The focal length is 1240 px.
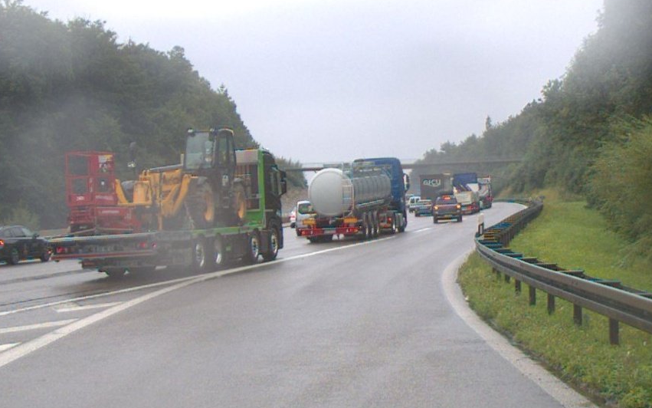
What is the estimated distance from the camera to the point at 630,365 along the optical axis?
10.3m

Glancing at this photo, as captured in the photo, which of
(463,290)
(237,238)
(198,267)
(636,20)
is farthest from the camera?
(636,20)

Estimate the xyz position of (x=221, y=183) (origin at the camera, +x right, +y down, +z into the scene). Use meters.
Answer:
(-2.81, -0.52, 33.27)

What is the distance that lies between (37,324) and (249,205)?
62.9ft

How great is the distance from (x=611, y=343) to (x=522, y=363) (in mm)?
1376

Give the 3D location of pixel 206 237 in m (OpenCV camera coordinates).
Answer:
(-3.01, 0.80, 31.16)

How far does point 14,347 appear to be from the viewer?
14.4 m

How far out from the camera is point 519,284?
839 inches

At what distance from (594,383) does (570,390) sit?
552 mm

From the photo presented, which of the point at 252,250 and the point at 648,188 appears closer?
the point at 648,188

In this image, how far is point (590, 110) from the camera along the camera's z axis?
64.2 meters

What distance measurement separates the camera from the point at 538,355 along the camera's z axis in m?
13.7

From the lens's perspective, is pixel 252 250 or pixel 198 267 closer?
pixel 198 267

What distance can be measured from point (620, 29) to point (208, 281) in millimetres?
26479

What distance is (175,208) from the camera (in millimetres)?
31289

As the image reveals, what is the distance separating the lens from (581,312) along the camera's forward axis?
15194mm

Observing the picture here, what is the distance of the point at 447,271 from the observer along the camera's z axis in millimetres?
30433

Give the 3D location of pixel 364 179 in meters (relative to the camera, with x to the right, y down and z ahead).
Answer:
(1.70, -1.04, 54.81)

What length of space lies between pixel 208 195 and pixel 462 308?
13.8m

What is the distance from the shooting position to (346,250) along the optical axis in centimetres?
5168

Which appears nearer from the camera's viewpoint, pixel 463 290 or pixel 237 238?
pixel 463 290

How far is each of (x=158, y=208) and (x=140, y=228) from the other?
1.52 meters

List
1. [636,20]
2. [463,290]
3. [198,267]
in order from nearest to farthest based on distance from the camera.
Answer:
1. [463,290]
2. [198,267]
3. [636,20]
